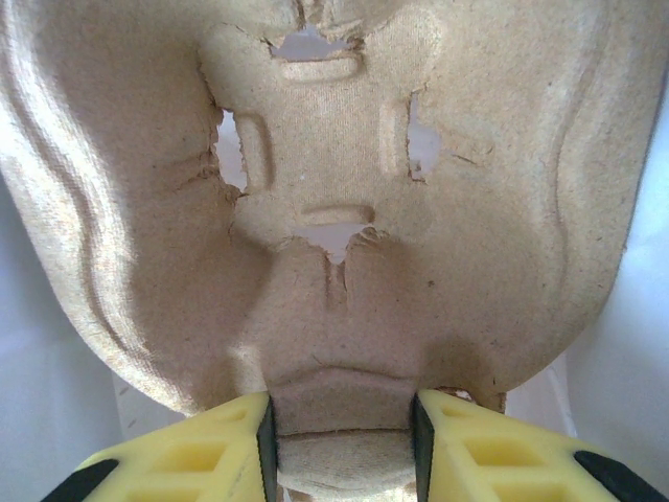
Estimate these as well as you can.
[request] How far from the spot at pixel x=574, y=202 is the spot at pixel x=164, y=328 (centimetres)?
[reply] 8.7
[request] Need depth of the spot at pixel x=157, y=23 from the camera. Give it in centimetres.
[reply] 7.7
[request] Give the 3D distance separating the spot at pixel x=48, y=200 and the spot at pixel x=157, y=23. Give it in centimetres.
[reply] 3.9
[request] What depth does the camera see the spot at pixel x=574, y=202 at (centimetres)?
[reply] 7.6
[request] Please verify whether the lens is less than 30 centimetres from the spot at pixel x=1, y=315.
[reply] yes
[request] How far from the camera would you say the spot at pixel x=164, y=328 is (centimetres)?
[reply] 8.8
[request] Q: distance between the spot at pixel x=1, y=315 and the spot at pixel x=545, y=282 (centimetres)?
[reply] 19.9
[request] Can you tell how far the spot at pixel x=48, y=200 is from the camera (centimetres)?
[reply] 7.2
